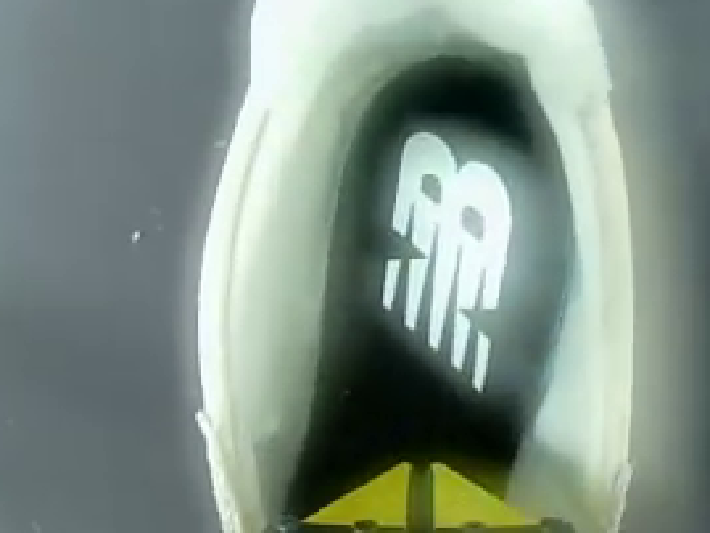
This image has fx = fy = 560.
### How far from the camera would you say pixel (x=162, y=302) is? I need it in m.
0.192 meters

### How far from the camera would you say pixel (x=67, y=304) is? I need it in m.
0.202 meters

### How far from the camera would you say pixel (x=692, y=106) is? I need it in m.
0.152 meters

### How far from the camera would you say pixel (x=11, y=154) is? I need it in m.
0.203 meters

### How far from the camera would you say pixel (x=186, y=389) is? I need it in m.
0.194 meters

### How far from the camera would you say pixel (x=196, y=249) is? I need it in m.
0.188 meters

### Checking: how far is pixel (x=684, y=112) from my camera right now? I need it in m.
0.153 meters

